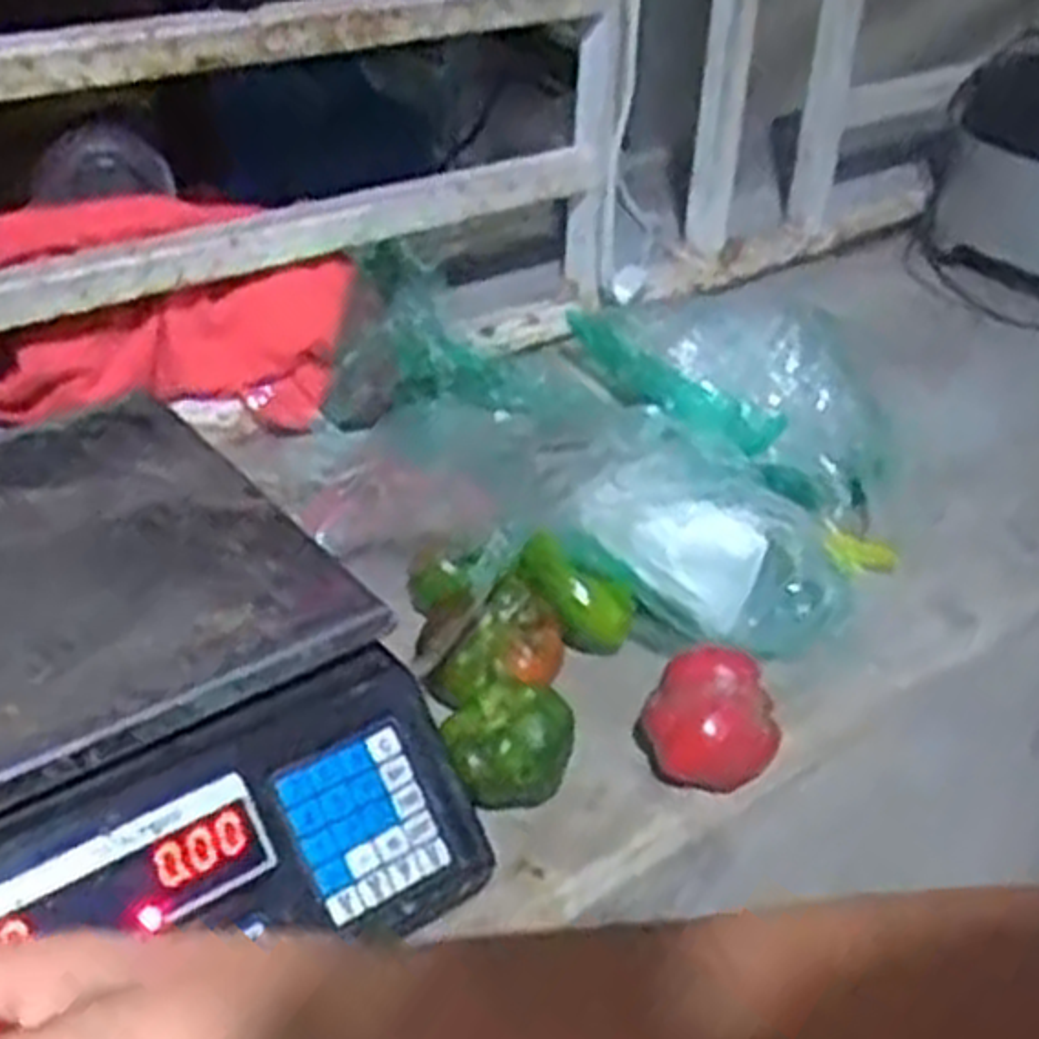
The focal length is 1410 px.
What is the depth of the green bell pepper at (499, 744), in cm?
67.6
